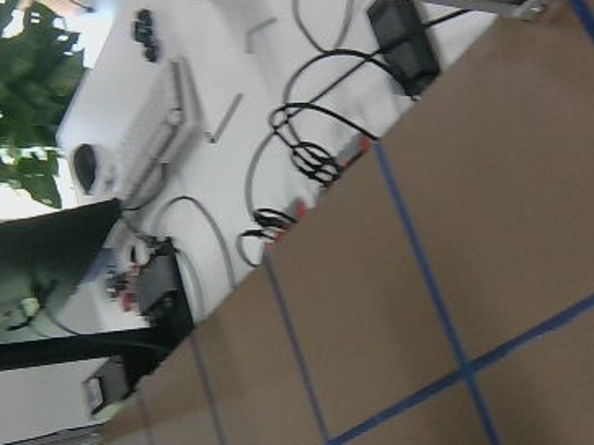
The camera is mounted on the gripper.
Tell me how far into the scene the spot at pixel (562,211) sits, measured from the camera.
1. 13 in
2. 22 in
2
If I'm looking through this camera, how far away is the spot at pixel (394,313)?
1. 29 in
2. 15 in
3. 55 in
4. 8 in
1
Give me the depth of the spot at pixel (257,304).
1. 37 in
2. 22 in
1
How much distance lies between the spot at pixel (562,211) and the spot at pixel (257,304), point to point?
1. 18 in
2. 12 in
1
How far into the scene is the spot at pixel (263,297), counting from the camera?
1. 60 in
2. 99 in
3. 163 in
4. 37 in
4
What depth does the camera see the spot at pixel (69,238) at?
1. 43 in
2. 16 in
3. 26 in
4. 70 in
1
